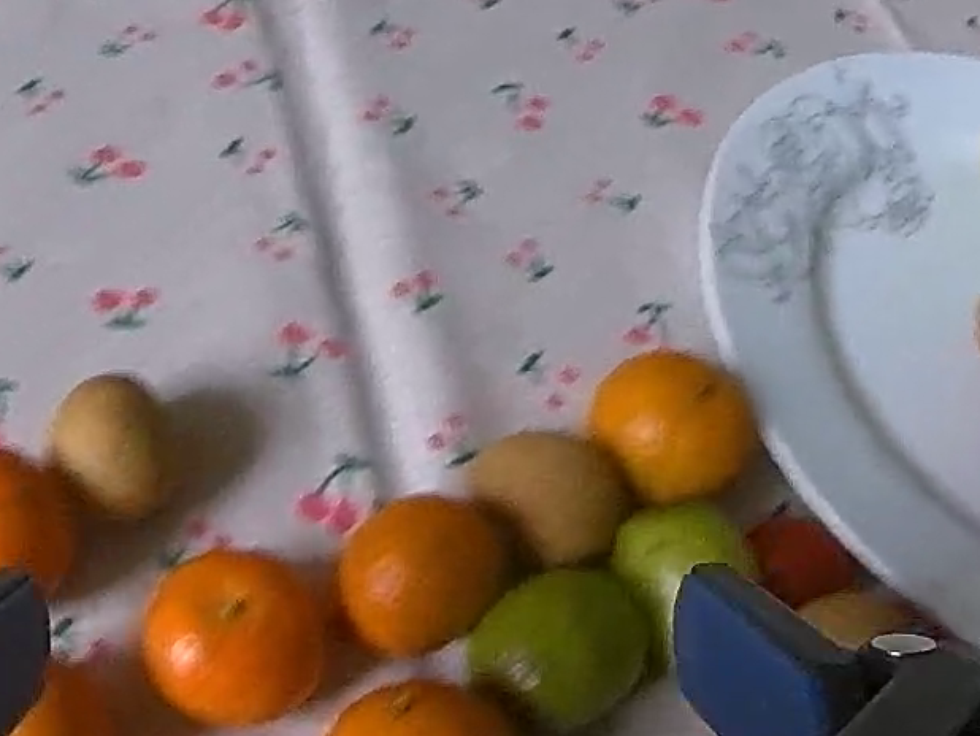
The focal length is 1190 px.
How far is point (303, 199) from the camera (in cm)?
29.4
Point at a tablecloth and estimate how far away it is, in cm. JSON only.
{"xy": [46, 94], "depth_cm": 31.3}
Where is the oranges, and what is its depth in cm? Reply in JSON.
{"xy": [232, 636], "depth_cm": 20.0}
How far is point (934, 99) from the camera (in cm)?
32.2
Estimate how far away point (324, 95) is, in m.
0.317
